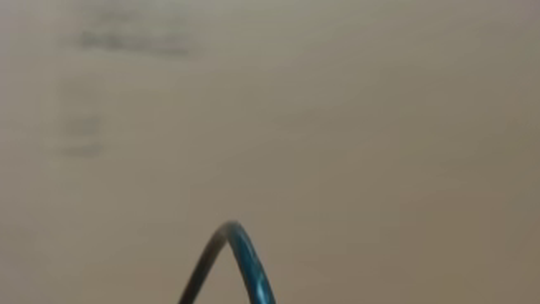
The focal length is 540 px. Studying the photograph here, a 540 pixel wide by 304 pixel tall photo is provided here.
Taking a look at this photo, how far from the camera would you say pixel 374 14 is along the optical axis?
0.456 meters

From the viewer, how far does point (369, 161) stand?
492 mm

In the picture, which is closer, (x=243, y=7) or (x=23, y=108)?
(x=243, y=7)

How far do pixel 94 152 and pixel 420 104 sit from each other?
0.983 feet

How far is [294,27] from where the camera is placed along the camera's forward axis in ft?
1.519

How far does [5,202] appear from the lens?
51.9 centimetres

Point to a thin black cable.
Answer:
[253,275]

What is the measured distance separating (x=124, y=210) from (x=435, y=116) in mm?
303

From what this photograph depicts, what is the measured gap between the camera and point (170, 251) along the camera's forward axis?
0.527 m

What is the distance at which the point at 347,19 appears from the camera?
0.459 m

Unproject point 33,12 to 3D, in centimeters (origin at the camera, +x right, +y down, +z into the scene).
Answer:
(-20.0, -11.8, 47.0)

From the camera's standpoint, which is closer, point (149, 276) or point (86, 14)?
point (86, 14)

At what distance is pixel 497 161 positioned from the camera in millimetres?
486

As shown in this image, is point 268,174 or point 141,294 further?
point 141,294

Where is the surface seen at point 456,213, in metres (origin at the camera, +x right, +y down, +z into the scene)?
(0.179, 0.059, 0.503)

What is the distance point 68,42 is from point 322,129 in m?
0.234

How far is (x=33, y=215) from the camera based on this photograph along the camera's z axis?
1.713 ft

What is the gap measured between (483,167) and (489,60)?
0.098m
